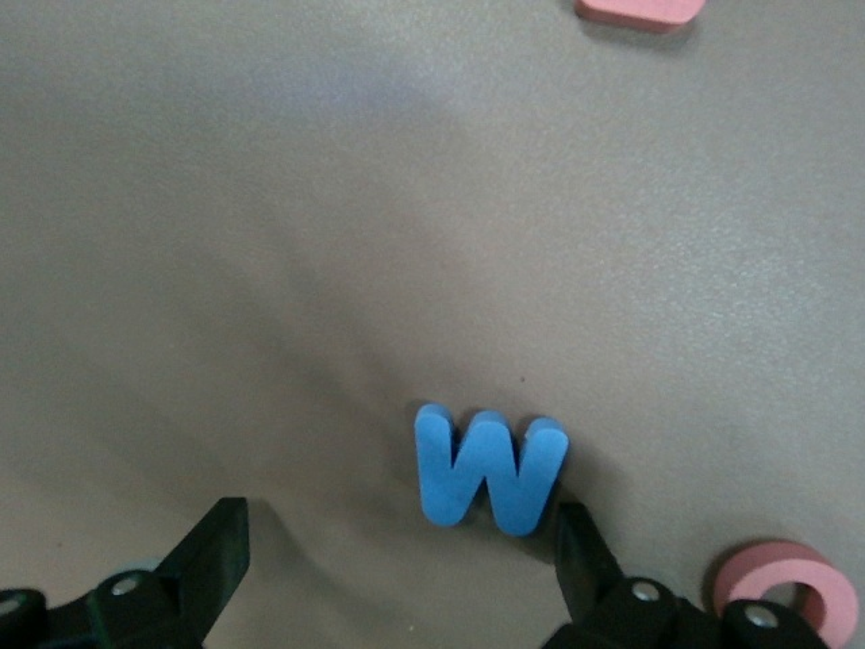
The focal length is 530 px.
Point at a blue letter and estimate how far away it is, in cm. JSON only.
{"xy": [452, 476], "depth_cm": 13.4}
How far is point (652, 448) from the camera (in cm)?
13.5
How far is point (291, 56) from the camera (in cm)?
12.1
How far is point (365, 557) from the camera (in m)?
0.149
